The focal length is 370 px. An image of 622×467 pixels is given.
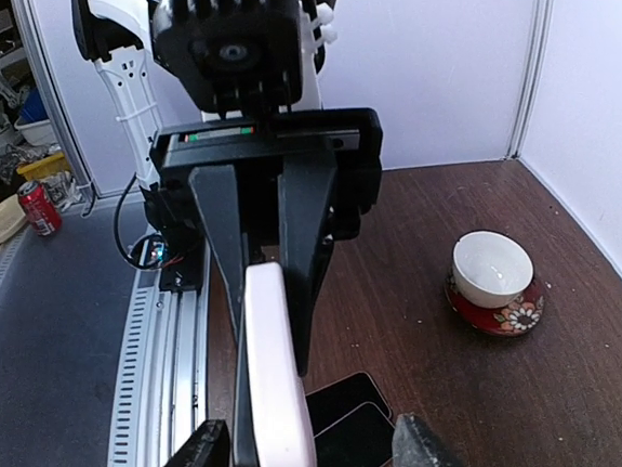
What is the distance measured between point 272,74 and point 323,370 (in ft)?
1.293

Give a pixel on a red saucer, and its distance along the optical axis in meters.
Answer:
[516, 318], 0.454 meters

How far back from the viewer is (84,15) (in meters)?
0.312

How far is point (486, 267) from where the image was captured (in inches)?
19.60

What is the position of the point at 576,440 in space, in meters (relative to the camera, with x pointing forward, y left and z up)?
(0.318, -0.327, -0.250)

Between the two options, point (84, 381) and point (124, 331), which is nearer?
point (84, 381)

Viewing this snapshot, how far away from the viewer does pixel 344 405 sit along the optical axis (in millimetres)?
388

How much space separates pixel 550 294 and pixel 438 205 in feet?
0.863

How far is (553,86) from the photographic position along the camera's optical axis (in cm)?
63.9

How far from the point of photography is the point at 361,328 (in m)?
0.472

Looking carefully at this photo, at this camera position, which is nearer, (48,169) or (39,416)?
(39,416)

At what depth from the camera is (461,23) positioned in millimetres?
611

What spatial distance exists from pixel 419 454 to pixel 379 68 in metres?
0.701

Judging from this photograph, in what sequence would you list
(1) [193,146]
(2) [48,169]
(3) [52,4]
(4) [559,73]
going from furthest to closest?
(2) [48,169] > (4) [559,73] > (3) [52,4] > (1) [193,146]

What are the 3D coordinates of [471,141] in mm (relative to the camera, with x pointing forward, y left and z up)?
(800, -381, 220)

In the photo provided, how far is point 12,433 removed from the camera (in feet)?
1.103

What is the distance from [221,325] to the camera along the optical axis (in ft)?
1.587

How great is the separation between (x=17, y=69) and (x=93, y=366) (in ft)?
3.830

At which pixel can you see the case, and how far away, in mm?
(275, 385), 82 mm
